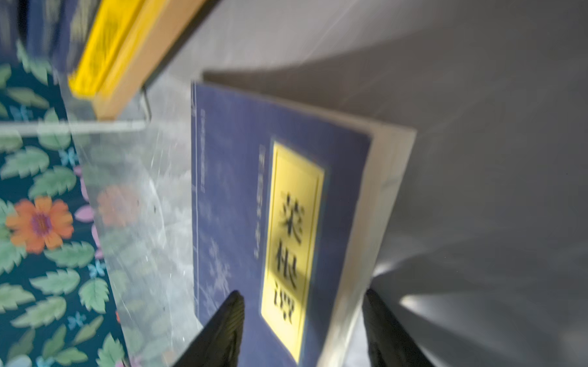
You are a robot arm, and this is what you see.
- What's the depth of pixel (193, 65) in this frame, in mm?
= 130
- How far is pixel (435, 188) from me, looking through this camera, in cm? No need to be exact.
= 7
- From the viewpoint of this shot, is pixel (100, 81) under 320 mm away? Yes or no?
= yes
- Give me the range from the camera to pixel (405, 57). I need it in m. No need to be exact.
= 0.07
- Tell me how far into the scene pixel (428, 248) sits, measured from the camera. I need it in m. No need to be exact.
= 0.07
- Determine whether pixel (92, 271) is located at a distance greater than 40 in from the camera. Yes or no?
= no
